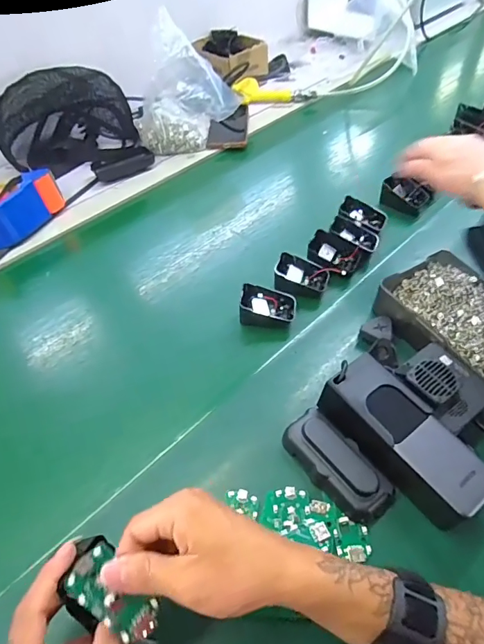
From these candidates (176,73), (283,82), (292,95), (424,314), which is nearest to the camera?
(424,314)

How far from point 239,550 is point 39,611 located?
0.404ft

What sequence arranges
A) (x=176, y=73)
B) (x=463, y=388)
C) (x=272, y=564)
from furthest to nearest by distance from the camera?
(x=176, y=73)
(x=463, y=388)
(x=272, y=564)

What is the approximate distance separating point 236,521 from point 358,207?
1.658 feet

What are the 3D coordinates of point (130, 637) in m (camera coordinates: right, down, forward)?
(-0.072, 0.202, 0.268)

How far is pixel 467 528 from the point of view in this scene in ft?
1.212

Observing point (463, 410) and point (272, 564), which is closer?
point (272, 564)

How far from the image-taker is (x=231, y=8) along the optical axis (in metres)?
1.198

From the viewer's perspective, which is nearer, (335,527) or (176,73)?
(335,527)

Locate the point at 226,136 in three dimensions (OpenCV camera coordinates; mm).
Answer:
(-34, -402, 931)

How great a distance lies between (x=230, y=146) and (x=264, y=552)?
2.415 feet

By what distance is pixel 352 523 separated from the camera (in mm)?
374

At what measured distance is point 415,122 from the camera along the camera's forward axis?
127.4 cm

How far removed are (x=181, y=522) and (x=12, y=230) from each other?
0.559 m

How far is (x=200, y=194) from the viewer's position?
0.838 m

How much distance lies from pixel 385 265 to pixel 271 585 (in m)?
0.442

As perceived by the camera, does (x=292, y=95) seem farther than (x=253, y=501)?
Yes

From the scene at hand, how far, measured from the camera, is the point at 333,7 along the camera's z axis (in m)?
1.193

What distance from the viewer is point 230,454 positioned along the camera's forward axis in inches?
16.62

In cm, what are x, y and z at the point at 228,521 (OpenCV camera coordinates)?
(-0.9, 13.0, 27.4)

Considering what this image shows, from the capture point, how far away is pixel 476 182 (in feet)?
1.427

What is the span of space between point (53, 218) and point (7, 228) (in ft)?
0.233

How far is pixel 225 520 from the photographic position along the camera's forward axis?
274 millimetres
